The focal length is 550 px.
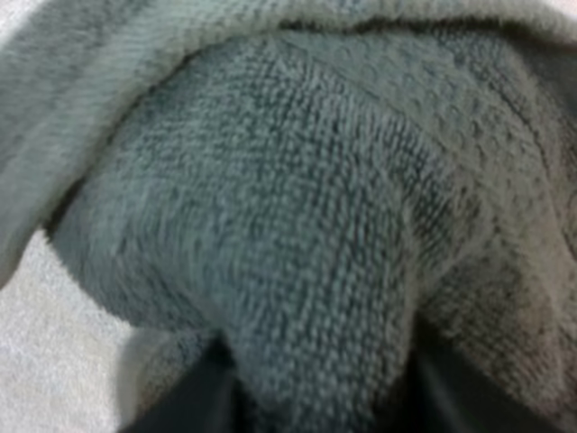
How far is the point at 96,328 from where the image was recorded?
1.236ft

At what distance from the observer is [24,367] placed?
0.371m

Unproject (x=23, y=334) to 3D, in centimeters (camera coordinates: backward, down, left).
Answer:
(-37.8, 7.5, 18.5)

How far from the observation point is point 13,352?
373mm

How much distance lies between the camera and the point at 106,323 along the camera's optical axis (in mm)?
377

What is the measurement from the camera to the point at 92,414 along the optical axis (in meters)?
0.368

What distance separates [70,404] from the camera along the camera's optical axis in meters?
0.370

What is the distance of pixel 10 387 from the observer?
1.205 ft

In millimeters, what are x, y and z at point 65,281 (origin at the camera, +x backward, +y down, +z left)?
(-384, 40, 159)

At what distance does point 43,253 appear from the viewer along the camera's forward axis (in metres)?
0.385
